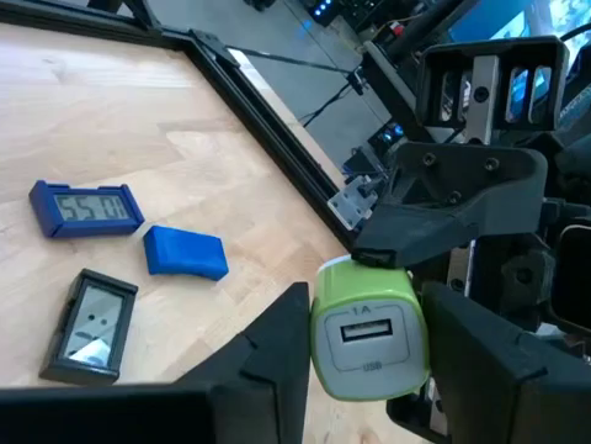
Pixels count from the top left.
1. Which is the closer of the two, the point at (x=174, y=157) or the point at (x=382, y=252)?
the point at (x=382, y=252)
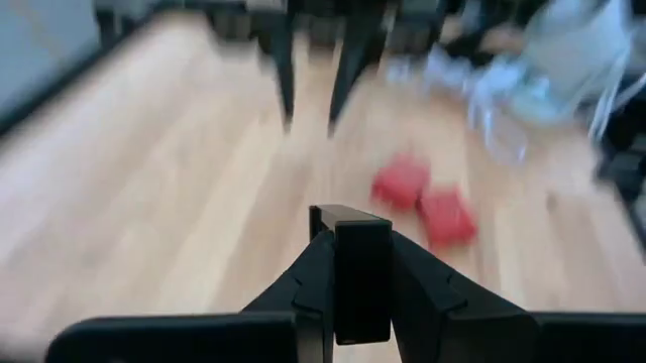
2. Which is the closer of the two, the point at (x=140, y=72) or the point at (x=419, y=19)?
the point at (x=419, y=19)
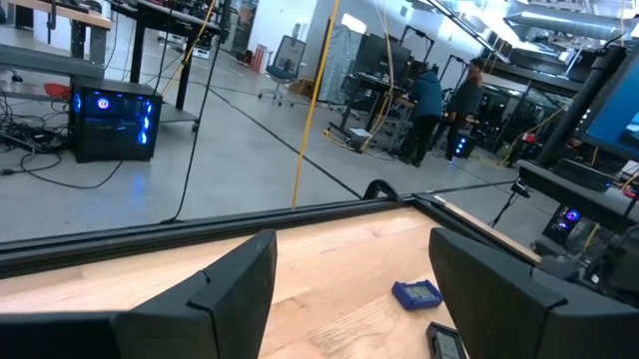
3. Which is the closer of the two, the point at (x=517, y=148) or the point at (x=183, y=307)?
the point at (x=183, y=307)
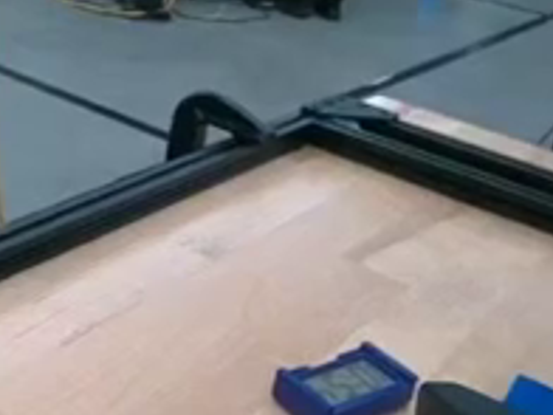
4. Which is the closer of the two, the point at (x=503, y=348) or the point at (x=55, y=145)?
the point at (x=503, y=348)
